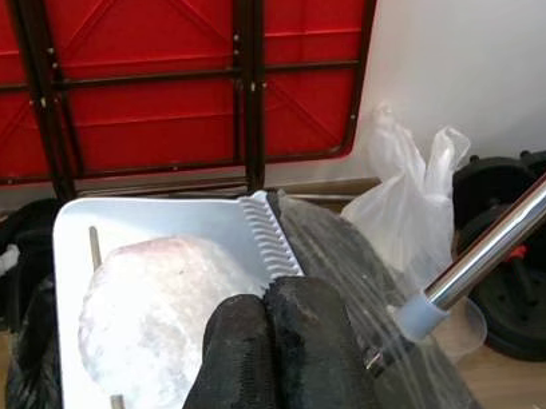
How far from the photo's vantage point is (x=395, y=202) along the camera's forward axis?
1133 mm

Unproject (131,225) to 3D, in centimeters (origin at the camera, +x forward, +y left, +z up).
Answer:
(37.1, 9.7, -1.5)

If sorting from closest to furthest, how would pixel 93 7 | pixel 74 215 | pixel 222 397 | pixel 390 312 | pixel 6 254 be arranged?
pixel 222 397, pixel 390 312, pixel 74 215, pixel 93 7, pixel 6 254

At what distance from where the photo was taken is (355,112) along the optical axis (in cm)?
114.1

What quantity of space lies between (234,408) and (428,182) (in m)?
1.079

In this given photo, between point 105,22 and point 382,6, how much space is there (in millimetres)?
536

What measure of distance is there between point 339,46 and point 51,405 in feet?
2.596

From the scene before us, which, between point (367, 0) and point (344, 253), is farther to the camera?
point (367, 0)

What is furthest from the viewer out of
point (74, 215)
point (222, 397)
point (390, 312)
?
point (74, 215)

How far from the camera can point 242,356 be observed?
2.98 inches

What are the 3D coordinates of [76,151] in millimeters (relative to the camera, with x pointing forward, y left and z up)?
(1077, 395, 106)

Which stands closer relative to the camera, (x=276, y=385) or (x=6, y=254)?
(x=276, y=385)

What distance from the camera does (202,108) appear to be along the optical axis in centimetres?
107.4

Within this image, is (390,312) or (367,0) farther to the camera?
(367,0)

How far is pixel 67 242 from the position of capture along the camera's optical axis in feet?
1.209

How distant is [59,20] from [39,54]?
0.072 metres

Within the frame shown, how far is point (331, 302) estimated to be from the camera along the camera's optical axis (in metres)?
0.085

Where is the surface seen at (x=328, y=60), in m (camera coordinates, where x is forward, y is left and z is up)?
(1.064, -0.107, 0.277)

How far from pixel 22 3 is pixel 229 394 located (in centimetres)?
92.3

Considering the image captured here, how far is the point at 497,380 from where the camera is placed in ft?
3.342

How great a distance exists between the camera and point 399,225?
44.52 inches

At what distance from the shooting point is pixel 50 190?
1186 mm

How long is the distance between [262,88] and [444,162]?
15.33 inches
